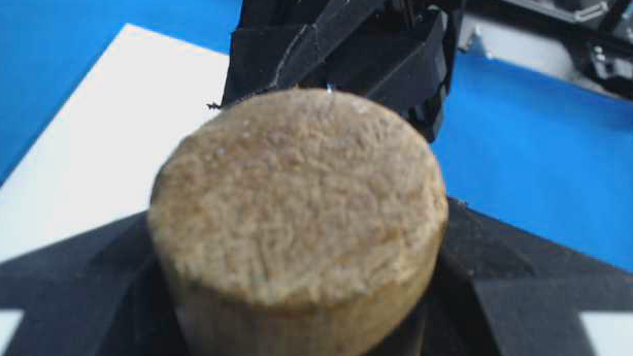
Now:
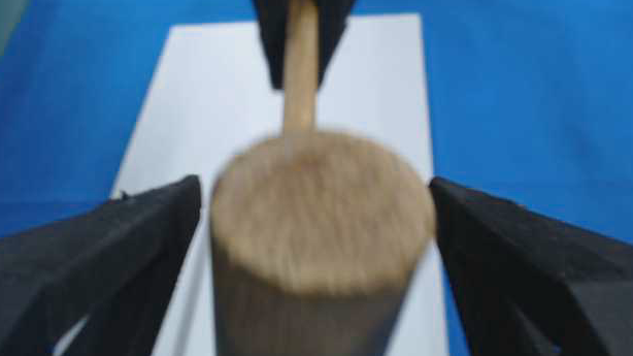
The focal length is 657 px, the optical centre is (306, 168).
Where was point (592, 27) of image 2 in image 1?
[517, 169]
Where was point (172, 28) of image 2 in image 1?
[125, 24]
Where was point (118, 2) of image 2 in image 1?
out of view
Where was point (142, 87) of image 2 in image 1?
[77, 74]
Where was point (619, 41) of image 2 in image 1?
[537, 191]
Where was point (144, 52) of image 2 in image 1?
[90, 39]
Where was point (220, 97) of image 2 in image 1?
[155, 113]
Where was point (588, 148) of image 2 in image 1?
hidden
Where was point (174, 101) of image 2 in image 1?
[107, 101]
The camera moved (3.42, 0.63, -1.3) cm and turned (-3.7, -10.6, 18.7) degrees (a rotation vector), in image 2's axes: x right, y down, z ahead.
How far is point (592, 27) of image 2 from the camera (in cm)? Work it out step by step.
Match in image 1: (517, 169)
Lens distortion: small
Corrected for the turn = (517, 169) rotated by (3.7, 10.6, -18.7) degrees = (641, 31)
Parallax in x = 641 - 592 = 49 px
Pixels from centre = 641 - 306 = 335 px
Depth = (focal length × move right - pixels from centre × move ahead) / parallax = (657 × 3.42 - 335 × (-1.3)) / 49 = (2246.94 - (-435.5)) / 49 = 2682.44 / 49 = 54.7 cm
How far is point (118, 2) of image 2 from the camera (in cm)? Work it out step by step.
Match in image 1: out of view, so can't triangulate
Depth ≈ 66.5 cm
